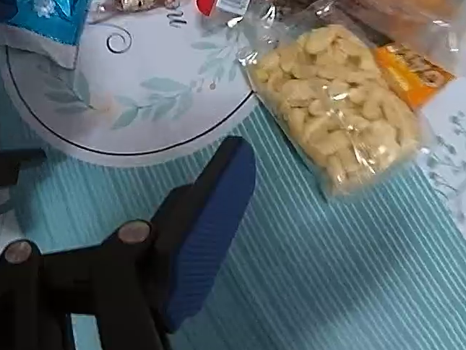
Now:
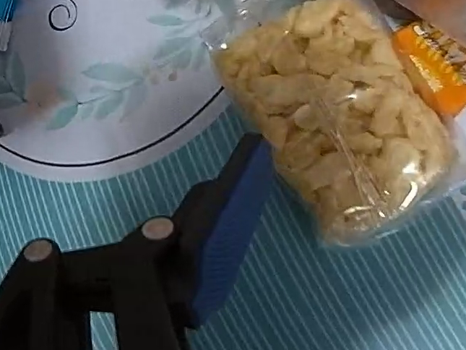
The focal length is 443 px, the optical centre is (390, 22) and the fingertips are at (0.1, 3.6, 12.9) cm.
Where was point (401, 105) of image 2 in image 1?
[381, 97]
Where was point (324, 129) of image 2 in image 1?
[329, 115]
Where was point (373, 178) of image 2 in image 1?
[364, 148]
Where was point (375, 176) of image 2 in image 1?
[365, 146]
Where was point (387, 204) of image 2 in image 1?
[374, 163]
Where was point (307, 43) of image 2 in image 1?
[315, 58]
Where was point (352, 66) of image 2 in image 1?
[347, 72]
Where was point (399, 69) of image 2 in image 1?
[380, 75]
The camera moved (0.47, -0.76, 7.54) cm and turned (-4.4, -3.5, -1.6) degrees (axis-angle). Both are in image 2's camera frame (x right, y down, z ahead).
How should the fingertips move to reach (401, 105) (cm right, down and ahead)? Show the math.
Match in image 1: (381, 97)
Lens distortion: small
With the camera's turn undone = (381, 97) rotated by (4.4, 3.5, 1.6) degrees = (406, 63)
Parallax in y = 63 − 105 = -42 px
Pixels from centre = 63 − 22 = 41 px
Depth = (focal length × move down − pixels from centre × move ahead) / parallax = (443 × (-0.76) − 41 × 7.54) / (-42) = (-336.68 − 309.14) / (-42) = -645.82 / (-42) = 15.4 cm
Right of the camera = (x − centre x) × depth / focal length = (401 − 390) × 15.4 / 443 = 0.4 cm
Down from the camera = (y − centre y) × depth / focal length = (105 − 22) × 15.4 / 443 = 2.9 cm
From the fingertips = (right, down, depth) − fingertips = (0.4, 2.9, 15.4) − (0.1, 3.6, 12.9) = (0.3, -0.7, 2.5) cm
Would the fingertips close on that exact spot? no
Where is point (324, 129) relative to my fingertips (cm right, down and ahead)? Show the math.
Match in image 1: (329, 115)
Lens distortion: small
With the camera's turn undone = (329, 115) rotated by (4.4, 3.5, 1.6) degrees = (355, 78)
Parallax in y = 78 − 129 = -51 px
Pixels from centre = 78 − 22 = 56 px
Depth = (focal length × move down − pixels from centre × move ahead) / parallax = (443 × (-0.76) − 56 × 7.54) / (-51) = (-336.68 − 422.24) / (-51) = -758.92 / (-51) = 14.9 cm
Right of the camera = (x − centre x) × depth / focal length = (324 − 390) × 14.9 / 443 = -2.2 cm
Down from the camera = (y − centre y) × depth / focal length = (129 − 22) × 14.9 / 443 = 3.6 cm
From the fingertips = (right, down, depth) − fingertips = (-2.2, 3.6, 14.9) − (0.1, 3.6, 12.9) = (-2.3, 0.0, 2.0) cm
Would the fingertips close on that exact spot? no
